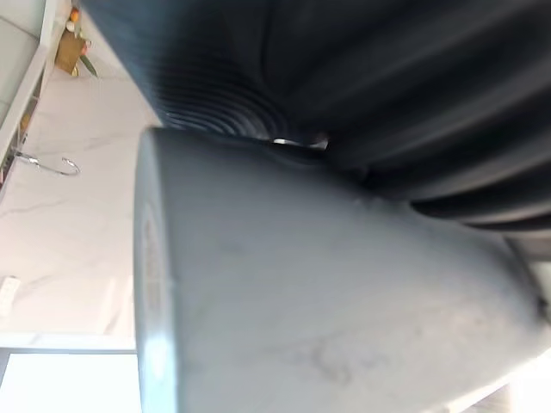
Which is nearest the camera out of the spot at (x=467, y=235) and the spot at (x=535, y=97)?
spot at (x=535, y=97)
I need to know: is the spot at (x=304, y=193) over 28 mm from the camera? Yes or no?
yes
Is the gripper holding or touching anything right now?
The dark ribbed part seems to be up against the big grey rounded object, but a firm grip can't be confirmed from this view.
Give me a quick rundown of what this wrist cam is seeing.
A large, blurry grey rounded object fills much of the view, right up against dark ribbed material at the top. Behind them is a pale, marble-look surface with a small metal hook near the left edge. A few small orange, brown and green things are in the top-left corner, and there's a bright white area at the bottom left.
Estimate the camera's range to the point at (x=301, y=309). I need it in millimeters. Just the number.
57
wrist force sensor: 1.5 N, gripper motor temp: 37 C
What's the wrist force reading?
1.5 N
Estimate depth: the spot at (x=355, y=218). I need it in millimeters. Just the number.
68
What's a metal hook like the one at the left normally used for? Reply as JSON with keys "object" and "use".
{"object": "metal hook", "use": "hanging things up"}
